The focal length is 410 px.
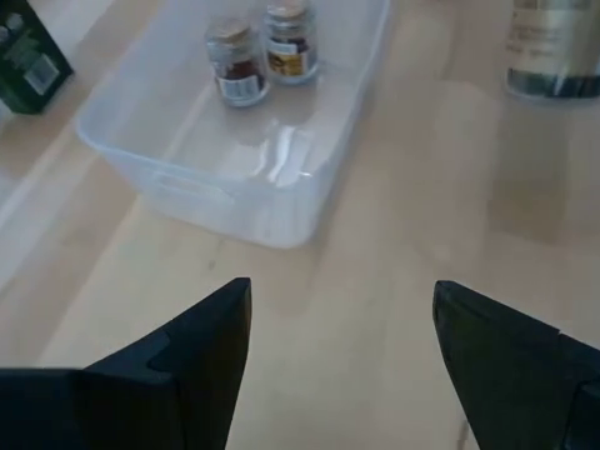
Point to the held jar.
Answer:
(569, 50)

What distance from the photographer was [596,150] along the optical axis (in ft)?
0.943

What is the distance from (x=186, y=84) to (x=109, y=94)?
6.6cm

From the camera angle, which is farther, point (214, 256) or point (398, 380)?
point (214, 256)

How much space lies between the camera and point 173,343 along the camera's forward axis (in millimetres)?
69

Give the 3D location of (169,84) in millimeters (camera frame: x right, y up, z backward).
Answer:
(-112, 120, -344)

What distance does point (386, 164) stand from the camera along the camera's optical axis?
292mm

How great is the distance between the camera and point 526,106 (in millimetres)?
310

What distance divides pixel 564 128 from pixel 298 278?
0.227 meters

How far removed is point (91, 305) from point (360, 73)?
0.268 meters

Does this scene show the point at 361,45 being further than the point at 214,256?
Yes

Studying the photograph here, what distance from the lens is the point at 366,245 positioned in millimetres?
262

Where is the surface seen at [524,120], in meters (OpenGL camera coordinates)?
(0.168, 0.078, -0.304)

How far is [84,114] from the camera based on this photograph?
33.0 centimetres

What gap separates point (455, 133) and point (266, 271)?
17.5cm

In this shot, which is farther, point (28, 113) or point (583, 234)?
point (28, 113)

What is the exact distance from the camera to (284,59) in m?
0.305

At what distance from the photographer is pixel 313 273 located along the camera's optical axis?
254 mm
